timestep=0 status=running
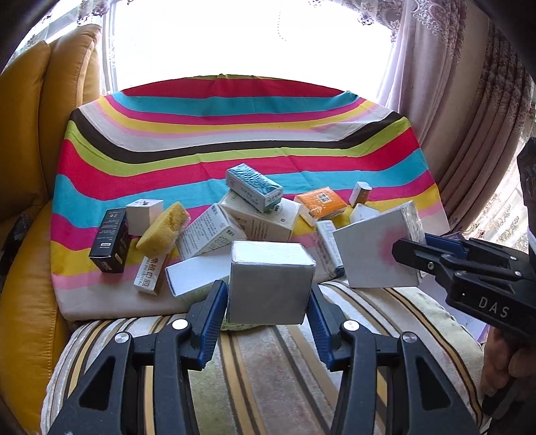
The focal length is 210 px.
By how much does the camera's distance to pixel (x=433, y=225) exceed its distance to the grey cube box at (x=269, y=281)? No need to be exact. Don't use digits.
twenty-six centimetres
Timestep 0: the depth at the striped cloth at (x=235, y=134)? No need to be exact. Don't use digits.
fifty centimetres
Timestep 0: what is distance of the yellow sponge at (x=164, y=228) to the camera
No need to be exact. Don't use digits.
twenty centimetres
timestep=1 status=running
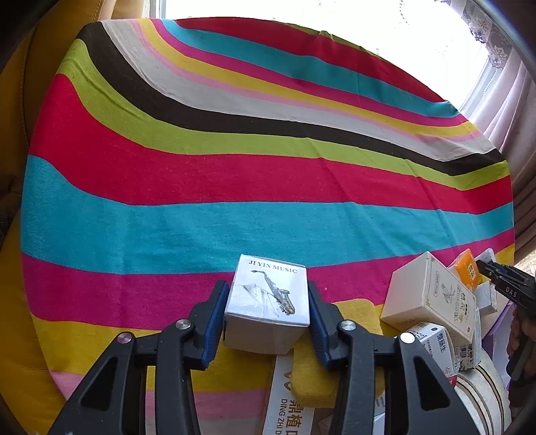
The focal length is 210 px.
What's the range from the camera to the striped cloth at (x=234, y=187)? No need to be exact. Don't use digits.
nineteen centimetres
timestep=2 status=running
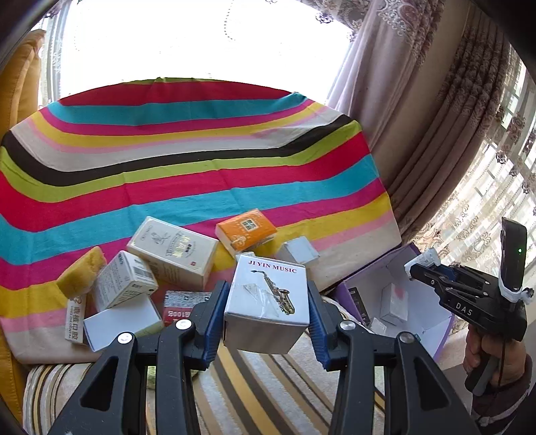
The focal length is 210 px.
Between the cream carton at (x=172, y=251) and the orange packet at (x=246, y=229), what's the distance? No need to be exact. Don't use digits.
eleven centimetres
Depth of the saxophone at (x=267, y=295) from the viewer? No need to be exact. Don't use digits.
nine centimetres
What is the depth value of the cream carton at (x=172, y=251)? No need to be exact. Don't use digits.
twenty centimetres
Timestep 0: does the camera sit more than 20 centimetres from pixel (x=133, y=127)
yes
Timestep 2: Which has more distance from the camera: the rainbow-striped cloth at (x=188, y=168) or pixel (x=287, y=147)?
pixel (x=287, y=147)
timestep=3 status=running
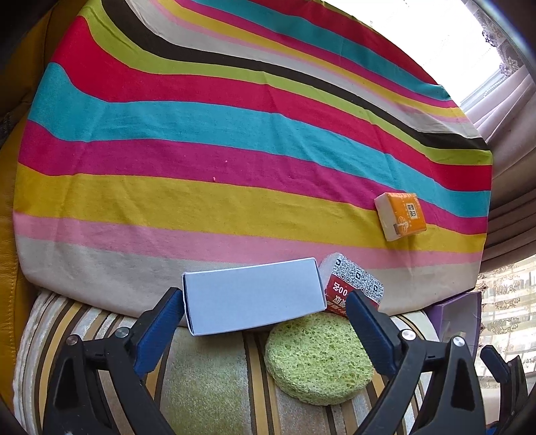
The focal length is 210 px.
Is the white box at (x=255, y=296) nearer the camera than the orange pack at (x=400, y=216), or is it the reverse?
the white box
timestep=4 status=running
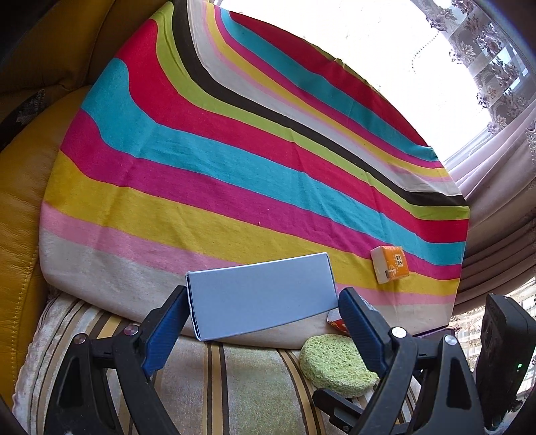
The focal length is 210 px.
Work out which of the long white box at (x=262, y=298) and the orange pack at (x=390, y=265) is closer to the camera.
the long white box
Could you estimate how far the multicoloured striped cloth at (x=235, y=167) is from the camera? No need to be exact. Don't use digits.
twenty-four centimetres
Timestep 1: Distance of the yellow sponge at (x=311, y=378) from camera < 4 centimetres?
no
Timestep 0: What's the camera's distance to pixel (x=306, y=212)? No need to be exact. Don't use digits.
thirty centimetres
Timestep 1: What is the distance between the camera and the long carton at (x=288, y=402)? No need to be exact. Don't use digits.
nine centimetres
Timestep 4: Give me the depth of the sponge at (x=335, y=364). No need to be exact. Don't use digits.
thirteen centimetres
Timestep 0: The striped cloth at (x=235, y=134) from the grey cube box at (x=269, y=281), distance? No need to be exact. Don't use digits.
forty-nine centimetres
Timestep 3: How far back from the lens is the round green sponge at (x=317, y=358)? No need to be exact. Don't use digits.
eleven centimetres
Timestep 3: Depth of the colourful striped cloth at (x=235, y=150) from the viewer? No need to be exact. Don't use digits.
nineteen centimetres
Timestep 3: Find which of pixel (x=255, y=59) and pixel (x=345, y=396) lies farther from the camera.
pixel (x=255, y=59)
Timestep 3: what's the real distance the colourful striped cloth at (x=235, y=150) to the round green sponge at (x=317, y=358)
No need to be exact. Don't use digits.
eighteen centimetres
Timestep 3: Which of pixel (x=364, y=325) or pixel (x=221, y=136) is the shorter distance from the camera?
pixel (x=364, y=325)
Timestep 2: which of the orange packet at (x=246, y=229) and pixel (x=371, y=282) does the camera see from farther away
pixel (x=371, y=282)
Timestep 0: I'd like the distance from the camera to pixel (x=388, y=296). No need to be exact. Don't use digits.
eighteen centimetres
